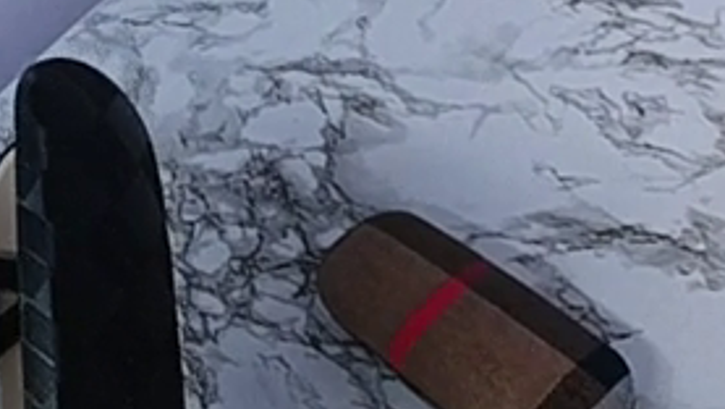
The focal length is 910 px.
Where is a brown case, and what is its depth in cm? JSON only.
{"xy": [527, 381], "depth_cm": 33.4}
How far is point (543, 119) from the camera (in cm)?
47.3
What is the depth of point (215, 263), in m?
0.480
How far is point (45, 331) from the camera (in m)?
0.213
